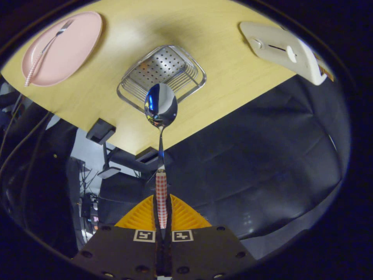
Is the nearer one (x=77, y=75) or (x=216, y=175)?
(x=77, y=75)

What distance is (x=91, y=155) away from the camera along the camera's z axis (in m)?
1.674

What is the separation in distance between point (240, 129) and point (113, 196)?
3.656ft

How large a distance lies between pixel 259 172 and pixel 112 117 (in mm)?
667

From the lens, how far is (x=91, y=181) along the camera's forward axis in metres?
2.020

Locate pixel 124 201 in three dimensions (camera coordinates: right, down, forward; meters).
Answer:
(-0.521, 0.620, 0.891)

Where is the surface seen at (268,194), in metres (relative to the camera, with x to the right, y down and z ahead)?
(0.423, 0.293, 0.478)

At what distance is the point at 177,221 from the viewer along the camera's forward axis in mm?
80

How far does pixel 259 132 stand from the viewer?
0.606 m

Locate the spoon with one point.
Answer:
(160, 155)

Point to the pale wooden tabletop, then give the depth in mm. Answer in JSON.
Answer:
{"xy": [225, 77], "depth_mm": 223}

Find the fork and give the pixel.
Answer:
(36, 67)

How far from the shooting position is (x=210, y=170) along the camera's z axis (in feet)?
2.412

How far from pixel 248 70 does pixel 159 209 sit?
1.039 ft

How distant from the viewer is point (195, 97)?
251 millimetres

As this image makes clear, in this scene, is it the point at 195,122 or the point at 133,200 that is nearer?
the point at 195,122

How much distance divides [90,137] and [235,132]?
69.6cm

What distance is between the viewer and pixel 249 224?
462 mm

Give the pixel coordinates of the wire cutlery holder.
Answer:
[163,72]

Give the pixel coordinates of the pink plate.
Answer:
[70, 50]

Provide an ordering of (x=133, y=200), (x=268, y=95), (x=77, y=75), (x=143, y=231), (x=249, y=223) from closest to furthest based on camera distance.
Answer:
1. (x=143, y=231)
2. (x=77, y=75)
3. (x=249, y=223)
4. (x=268, y=95)
5. (x=133, y=200)

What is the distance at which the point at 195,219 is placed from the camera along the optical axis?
84mm
